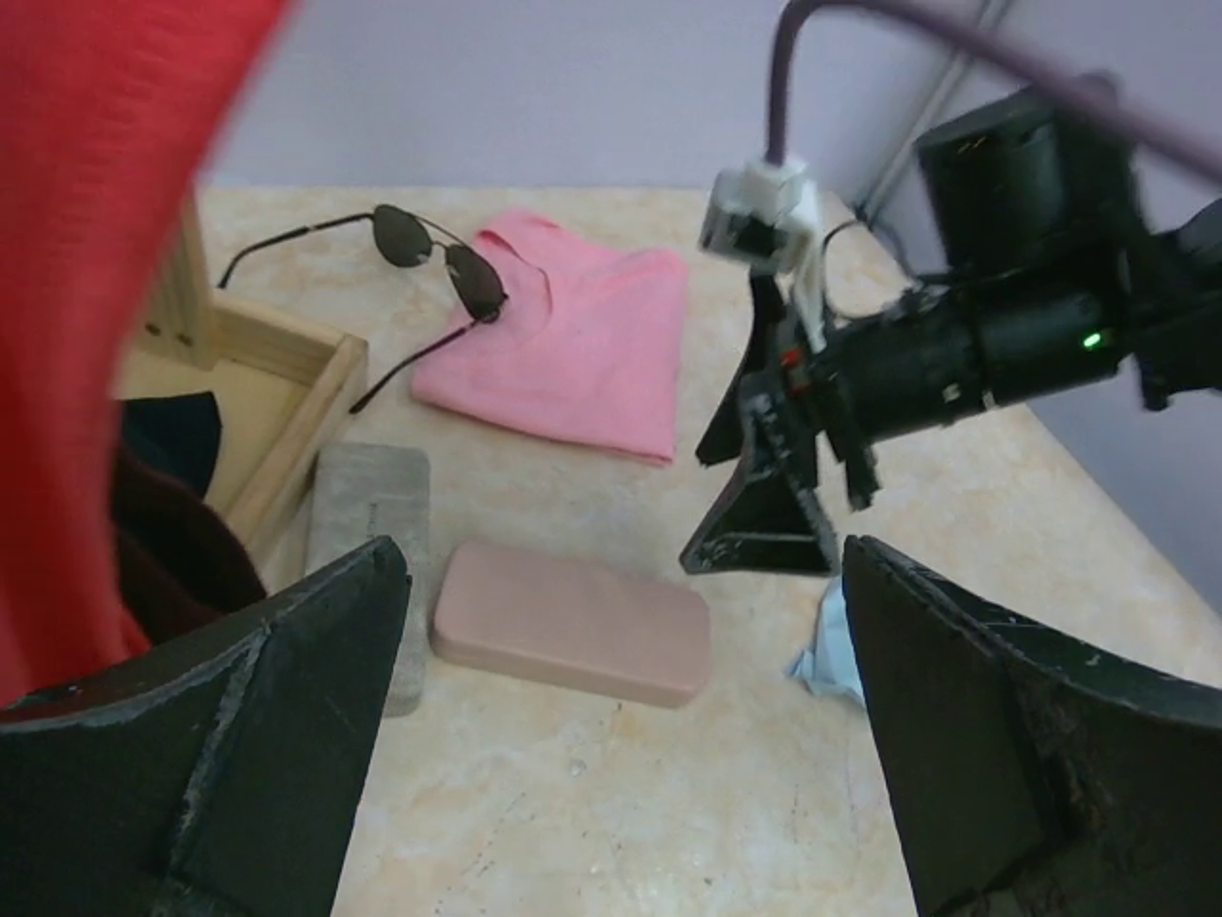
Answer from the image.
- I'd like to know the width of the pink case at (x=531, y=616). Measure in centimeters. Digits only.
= 7.4
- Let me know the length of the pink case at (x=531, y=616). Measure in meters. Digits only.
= 0.160
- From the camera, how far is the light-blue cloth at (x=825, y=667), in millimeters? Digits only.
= 486
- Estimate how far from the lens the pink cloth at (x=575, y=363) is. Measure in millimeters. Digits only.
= 574
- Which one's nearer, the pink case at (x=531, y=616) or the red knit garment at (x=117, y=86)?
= red knit garment
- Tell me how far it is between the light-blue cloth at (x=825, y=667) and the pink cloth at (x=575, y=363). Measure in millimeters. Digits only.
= 283
